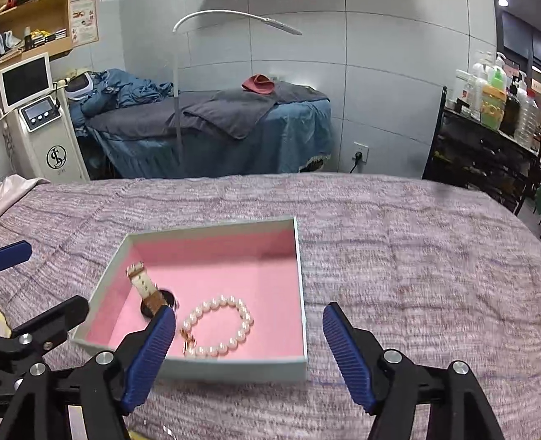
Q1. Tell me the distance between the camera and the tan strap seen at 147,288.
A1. 19.6 centimeters

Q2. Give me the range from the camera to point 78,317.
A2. 10.5 centimeters

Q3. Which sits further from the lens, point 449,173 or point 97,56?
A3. Point 97,56

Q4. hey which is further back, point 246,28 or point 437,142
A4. Point 246,28

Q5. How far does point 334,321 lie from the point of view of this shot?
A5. 10.0 centimeters

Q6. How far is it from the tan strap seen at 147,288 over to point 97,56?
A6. 282.4 centimeters

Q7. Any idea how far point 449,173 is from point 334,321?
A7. 74.2 centimeters

